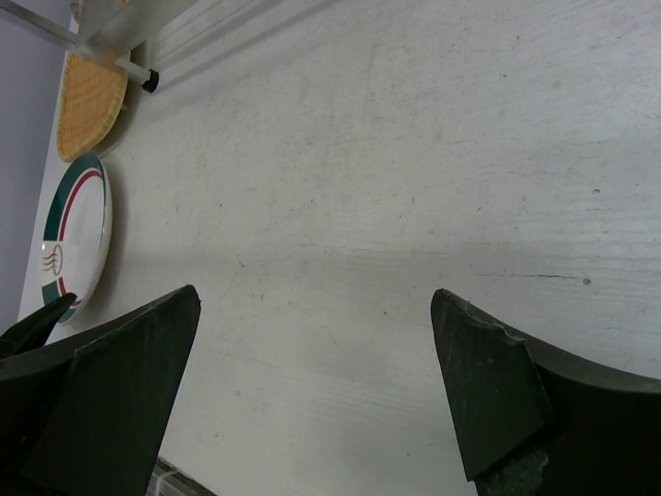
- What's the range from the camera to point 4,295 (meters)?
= 0.657
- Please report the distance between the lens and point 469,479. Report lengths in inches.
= 4.4
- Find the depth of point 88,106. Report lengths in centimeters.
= 51.8
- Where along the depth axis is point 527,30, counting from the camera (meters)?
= 0.179
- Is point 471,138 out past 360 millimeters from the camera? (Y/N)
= N
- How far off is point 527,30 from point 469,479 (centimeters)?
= 18.4
